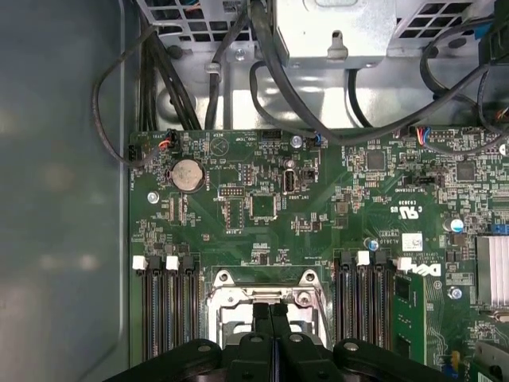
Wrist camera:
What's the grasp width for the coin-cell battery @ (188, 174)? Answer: It measures about 2.2 cm.
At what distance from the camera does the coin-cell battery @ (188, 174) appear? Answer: 20.2 cm or so.
